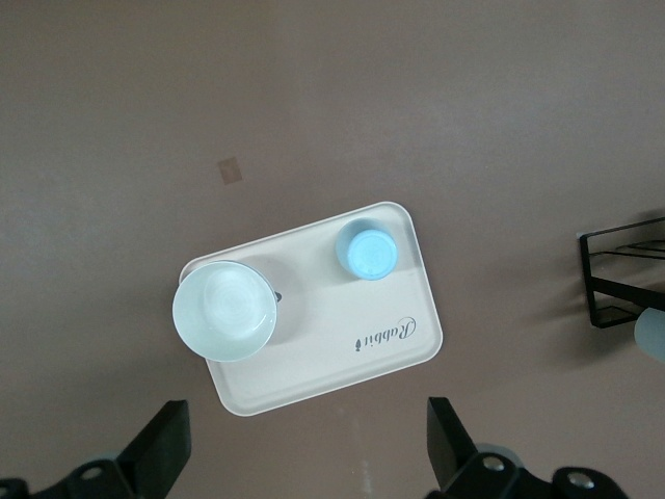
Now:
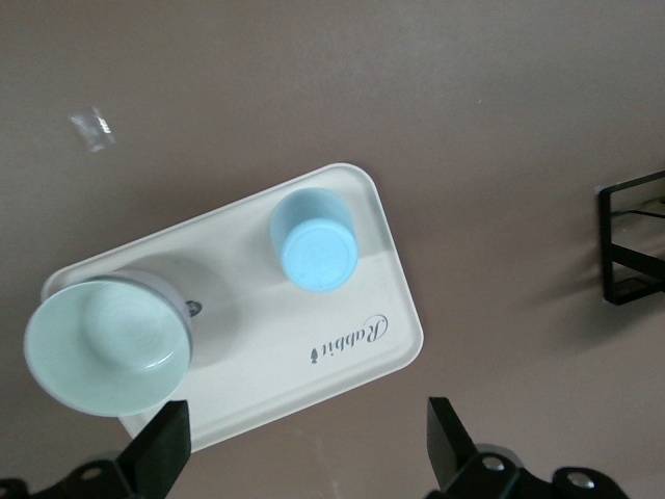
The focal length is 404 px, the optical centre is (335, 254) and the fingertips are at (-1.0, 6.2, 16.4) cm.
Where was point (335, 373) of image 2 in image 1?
[372, 361]
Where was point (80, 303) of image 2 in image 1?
[206, 281]
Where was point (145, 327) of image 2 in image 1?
[243, 306]
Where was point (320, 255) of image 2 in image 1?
[373, 253]
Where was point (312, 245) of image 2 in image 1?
[368, 246]
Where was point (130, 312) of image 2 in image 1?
[234, 293]
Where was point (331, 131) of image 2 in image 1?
[383, 180]
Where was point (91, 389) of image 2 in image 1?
[203, 343]
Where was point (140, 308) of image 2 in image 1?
[241, 290]
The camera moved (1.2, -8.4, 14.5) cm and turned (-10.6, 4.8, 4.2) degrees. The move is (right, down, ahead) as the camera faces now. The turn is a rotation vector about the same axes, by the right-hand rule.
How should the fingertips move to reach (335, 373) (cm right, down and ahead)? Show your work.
Match in image 1: (372, 361)
Lens distortion: small
With the camera's turn undone = (372, 361) rotated by (10.6, -4.8, -4.2) degrees = (342, 282)
Parallax in y = 282 - 373 = -91 px
Pixels from centre = 282 - 254 = 28 px
Depth = (focal length · move down - pixels from centre · move ahead) / parallax = (404 · (-8.4) - 28 · 14.5) / (-91) = (-3393.6 - 406) / (-91) = -3799.6 / (-91) = 41.8 cm
Right of the camera = (x - centre x) · depth / focal length = (335 - 335) · 41.8 / 404 = 0.0 cm
Down from the camera = (y - centre y) · depth / focal length = (373 - 254) · 41.8 / 404 = 12.3 cm
From the fingertips = (right, down, depth) - fingertips = (0.0, 12.3, 41.8) - (-1.0, 6.2, 16.4) = (1.0, 6.1, 25.4) cm
Between the fingers? no
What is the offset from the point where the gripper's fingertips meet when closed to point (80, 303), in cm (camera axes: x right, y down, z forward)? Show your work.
Match in image 1: (206, 281)
Lens distortion: small
With the camera's turn undone = (206, 281) rotated by (10.6, -4.8, -4.2) degrees = (167, 217)
Parallax in x = 167 - 80 = 87 px
Pixels from centre = 167 - 335 = -168 px
Depth = (focal length · move right - pixels from centre · move ahead) / parallax = (404 · 1.2 - (-168) · 14.5) / 87 = (484.8 - (-2436)) / 87 = 2920.8 / 87 = 33.6 cm
Right of the camera ≈ -21.5 cm
Down from the camera ≈ 4.1 cm
From the fingertips = (right, down, depth) - fingertips = (-21.5, 4.1, 33.6) - (-1.0, 6.2, 16.4) = (-20.5, -2.1, 17.2) cm
Between the fingers? no
